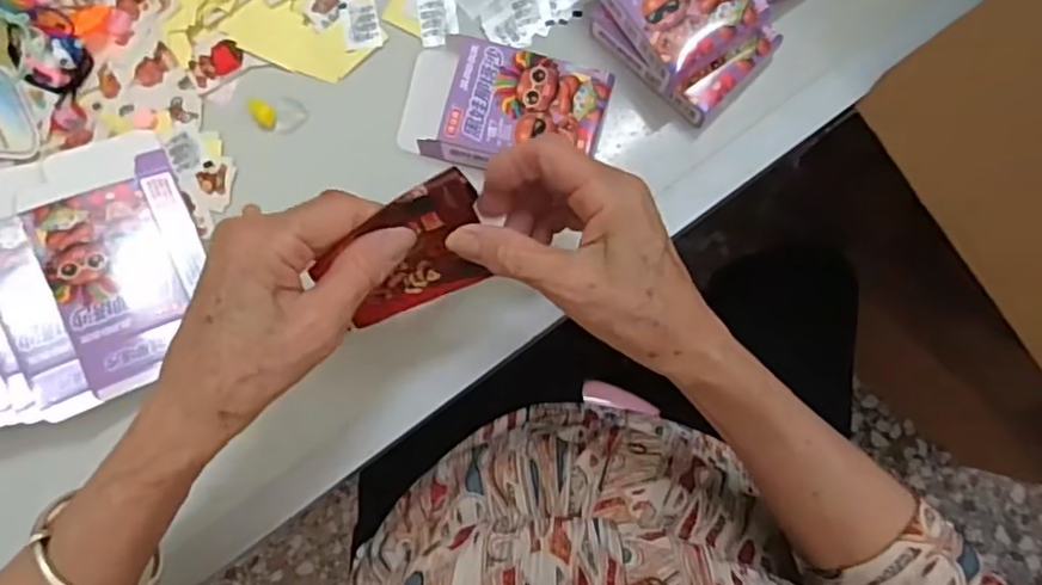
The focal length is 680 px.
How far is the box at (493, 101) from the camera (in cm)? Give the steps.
Edges: (409, 84), (601, 131)
True size ~ 11.7 cm
Apparent size = sqrt((601 - 409)**2 + (131 - 84)**2) = 198 px
Distance from the camera = focal length * true size / apparent size = 680 * 11.7 / 198 = 40.2 cm
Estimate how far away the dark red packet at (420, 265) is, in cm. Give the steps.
Edges: (313, 281), (477, 193)
True size ~ 8.6 cm
Apparent size = sqrt((477 - 313)**2 + (281 - 193)**2) = 186 px
Distance from the camera = focal length * true size / apparent size = 680 * 8.6 / 186 = 31.4 cm
